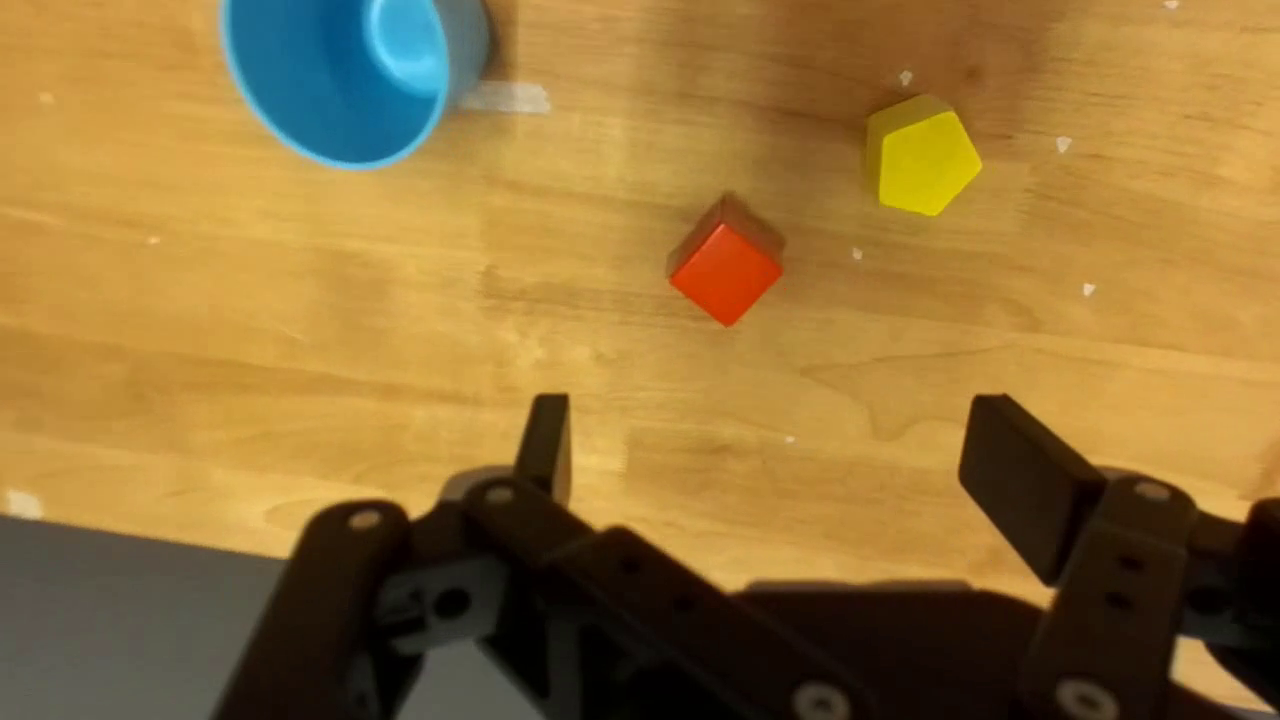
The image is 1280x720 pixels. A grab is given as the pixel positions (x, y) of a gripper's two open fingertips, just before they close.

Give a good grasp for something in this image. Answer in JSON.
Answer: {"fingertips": [[674, 216], [777, 296]]}

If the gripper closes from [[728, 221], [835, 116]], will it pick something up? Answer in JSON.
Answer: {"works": false, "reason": "finger_hits_object"}

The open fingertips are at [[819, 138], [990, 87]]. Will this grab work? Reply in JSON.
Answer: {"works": true}

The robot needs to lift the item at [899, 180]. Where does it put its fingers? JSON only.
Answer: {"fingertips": [[850, 201], [973, 93]]}

